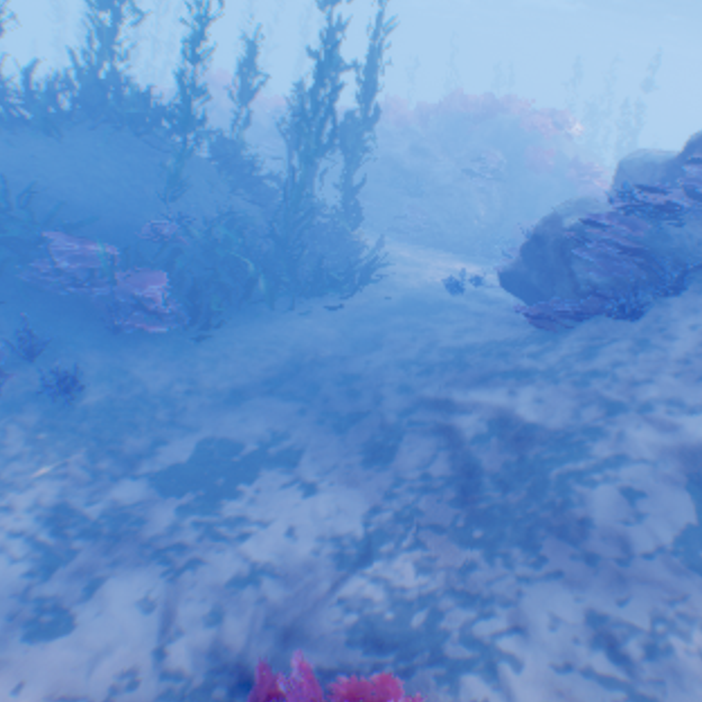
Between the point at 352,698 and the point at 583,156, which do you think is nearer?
the point at 352,698

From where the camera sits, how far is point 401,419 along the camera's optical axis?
8784 mm

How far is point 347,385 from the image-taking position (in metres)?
9.81

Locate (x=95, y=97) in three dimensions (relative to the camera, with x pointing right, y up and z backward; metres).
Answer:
(-4.70, 4.81, -13.58)

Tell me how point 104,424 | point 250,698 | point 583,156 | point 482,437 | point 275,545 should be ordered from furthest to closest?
point 583,156 > point 104,424 > point 482,437 > point 275,545 > point 250,698

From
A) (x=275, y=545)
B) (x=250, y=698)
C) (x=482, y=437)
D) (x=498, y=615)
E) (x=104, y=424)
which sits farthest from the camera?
(x=104, y=424)

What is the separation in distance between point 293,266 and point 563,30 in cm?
5775

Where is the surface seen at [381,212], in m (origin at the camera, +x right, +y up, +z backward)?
(0.98, 4.18, -21.00)

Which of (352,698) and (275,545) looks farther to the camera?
(275,545)

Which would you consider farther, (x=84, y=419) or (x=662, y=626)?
(x=84, y=419)

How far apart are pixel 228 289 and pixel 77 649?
7.23 metres

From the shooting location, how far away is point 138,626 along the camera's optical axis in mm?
6806

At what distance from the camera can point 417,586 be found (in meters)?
6.54

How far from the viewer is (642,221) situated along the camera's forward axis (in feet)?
30.7

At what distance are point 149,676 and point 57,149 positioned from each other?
9731mm

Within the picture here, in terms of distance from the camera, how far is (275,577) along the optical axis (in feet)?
23.2

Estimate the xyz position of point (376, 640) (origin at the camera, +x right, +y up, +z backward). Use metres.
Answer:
(0.26, -2.21, -6.16)

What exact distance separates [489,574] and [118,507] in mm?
4043

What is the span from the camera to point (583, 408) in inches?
305

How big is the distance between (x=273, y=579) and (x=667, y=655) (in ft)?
11.1

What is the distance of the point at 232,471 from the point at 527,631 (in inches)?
155

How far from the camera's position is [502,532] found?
22.1 feet

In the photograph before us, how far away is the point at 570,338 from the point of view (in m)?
8.93
